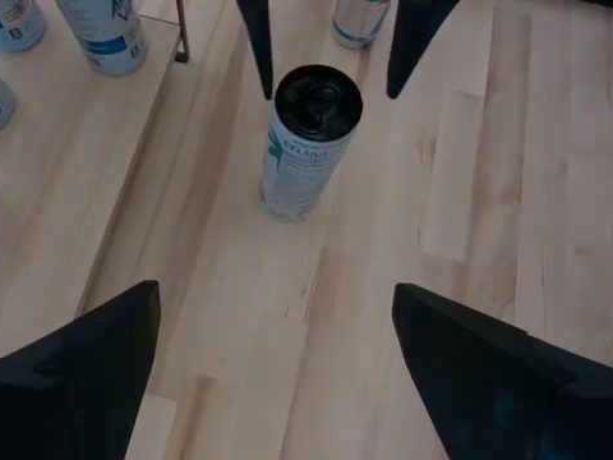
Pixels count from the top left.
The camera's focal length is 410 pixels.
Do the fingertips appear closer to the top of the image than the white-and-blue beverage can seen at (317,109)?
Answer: No.
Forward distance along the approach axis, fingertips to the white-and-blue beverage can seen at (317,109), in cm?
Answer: Around 16.8 centimeters forward.
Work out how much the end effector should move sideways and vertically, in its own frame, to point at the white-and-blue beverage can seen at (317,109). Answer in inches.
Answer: Shift 1.2 inches right and 1.6 inches up.
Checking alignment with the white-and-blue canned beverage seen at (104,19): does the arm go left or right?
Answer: Left, no doubt.
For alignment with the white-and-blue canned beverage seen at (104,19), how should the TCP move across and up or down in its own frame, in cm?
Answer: Move 12.4 centimeters left and 10.3 centimeters up.
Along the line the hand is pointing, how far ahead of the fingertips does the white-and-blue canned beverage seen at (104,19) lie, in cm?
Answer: 25.5 centimeters along the approach axis.
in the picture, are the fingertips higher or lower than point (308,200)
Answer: In the picture, the fingertips appear lower than point (308,200).
